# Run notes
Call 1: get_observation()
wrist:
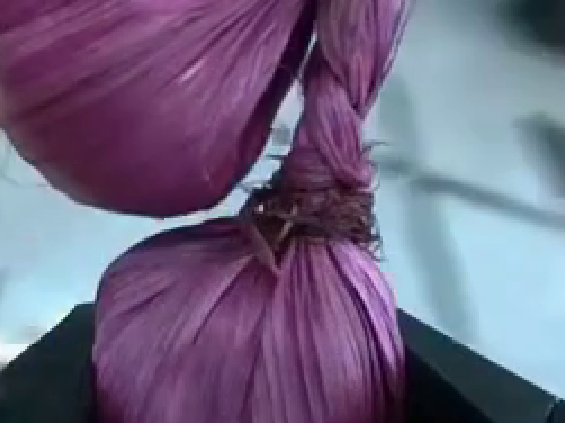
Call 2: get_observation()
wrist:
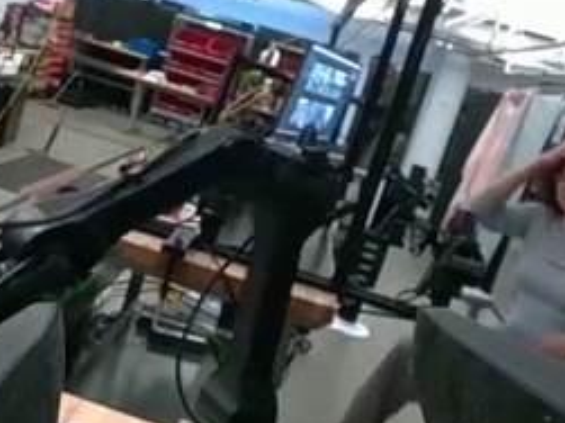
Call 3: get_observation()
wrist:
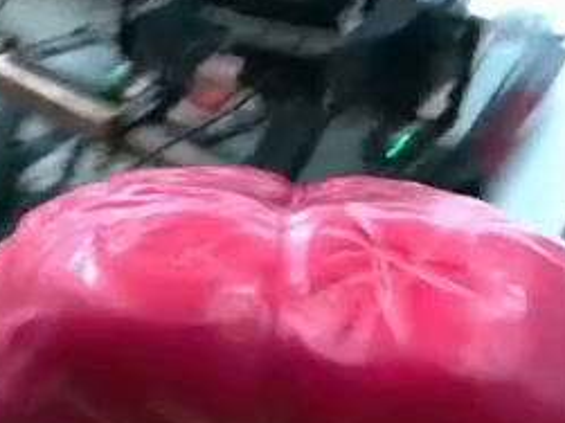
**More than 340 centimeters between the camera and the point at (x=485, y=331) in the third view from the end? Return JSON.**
{"result": false}

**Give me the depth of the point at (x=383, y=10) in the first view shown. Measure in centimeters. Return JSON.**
{"result_cm": 8.9}

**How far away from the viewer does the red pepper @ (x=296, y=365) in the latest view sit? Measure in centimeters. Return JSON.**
{"result_cm": 6.6}

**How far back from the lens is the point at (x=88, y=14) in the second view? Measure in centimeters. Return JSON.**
{"result_cm": 536.2}

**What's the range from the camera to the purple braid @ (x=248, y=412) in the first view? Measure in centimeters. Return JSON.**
{"result_cm": 8.2}

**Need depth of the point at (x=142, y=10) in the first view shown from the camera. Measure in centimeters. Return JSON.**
{"result_cm": 8.4}

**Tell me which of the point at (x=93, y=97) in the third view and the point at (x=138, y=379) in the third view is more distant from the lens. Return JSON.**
{"result": "point at (x=93, y=97) in the third view"}

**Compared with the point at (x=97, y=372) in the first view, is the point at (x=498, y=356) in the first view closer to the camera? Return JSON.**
{"result": false}

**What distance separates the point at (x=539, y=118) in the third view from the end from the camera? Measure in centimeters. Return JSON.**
{"result_cm": 307.7}

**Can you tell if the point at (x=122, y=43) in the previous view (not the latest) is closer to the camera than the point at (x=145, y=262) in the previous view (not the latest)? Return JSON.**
{"result": false}

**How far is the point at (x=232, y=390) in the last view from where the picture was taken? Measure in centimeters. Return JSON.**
{"result_cm": 6.5}

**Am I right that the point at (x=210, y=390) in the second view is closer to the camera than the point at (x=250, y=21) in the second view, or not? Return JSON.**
{"result": true}

